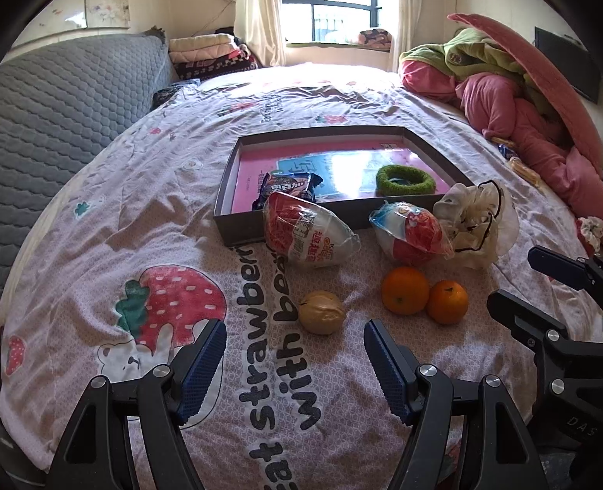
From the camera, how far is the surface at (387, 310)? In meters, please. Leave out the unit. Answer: 0.179
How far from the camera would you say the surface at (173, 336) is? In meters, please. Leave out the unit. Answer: 0.159
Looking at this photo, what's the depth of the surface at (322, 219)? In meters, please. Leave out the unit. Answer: 0.175
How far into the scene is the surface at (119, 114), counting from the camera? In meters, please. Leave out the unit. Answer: 0.662
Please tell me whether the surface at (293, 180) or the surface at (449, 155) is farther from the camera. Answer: surface at (449, 155)
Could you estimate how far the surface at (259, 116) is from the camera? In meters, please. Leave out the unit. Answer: 0.505
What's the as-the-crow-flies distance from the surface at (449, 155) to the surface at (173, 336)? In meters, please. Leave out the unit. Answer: 0.493
